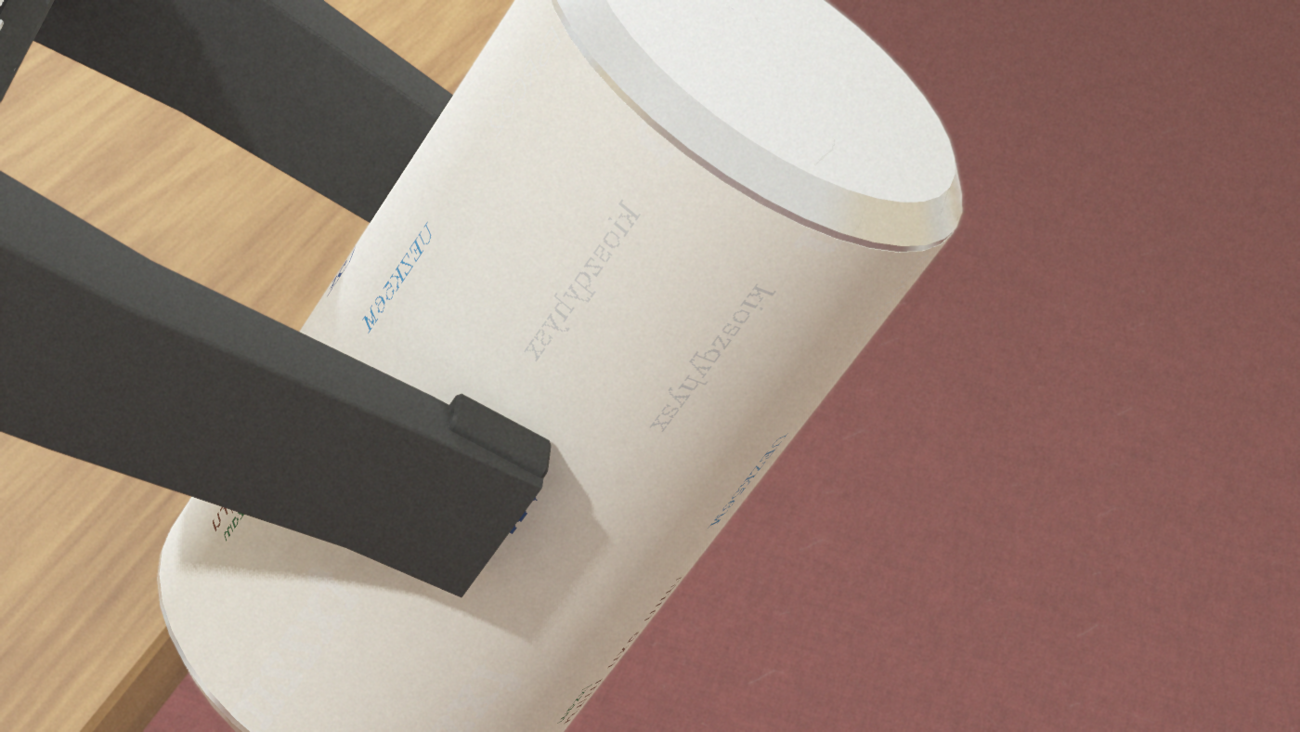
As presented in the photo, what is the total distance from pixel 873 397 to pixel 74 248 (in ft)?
7.64

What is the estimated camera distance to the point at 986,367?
278.2cm

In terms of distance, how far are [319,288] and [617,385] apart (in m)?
0.65

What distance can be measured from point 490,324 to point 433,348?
1.0 centimetres

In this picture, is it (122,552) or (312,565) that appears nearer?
(312,565)

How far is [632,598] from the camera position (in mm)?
396

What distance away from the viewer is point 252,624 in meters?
0.40

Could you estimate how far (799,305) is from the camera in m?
0.36

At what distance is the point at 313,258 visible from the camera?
1.03 m

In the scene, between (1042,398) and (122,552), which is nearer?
(122,552)

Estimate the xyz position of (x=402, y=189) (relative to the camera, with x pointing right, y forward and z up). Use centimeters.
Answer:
(-3.4, 38.8, 2.4)

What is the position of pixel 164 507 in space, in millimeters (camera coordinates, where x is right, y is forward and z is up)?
(-144, 839, -42)

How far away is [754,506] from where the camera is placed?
239.3 cm

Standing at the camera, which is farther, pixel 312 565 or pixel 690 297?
pixel 312 565

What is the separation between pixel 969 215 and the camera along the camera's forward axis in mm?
3166

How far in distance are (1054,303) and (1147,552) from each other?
0.54 metres

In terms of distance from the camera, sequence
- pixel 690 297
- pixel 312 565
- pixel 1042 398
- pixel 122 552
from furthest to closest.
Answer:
1. pixel 1042 398
2. pixel 122 552
3. pixel 312 565
4. pixel 690 297

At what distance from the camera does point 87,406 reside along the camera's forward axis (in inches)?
13.73

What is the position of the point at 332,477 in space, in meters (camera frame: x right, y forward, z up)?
(-0.040, 0.361, -0.014)

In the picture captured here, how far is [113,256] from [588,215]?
0.06 meters

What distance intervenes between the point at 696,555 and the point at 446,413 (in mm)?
53

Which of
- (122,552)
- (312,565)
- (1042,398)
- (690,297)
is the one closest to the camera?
(690,297)

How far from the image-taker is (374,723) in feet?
1.31
